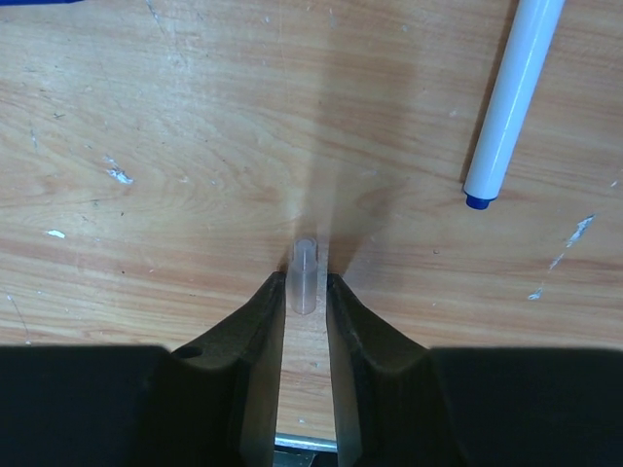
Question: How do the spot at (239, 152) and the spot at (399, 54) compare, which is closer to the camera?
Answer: spot at (399, 54)

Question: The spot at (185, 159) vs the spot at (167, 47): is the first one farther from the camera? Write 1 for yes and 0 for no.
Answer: 1

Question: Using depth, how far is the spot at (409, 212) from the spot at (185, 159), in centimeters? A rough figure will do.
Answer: 8

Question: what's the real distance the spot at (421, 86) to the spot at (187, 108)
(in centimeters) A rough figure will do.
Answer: 7

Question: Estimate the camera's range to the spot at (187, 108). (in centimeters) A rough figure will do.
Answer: 11

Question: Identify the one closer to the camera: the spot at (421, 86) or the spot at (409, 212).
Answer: spot at (421, 86)

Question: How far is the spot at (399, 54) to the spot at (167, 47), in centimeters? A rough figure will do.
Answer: 6

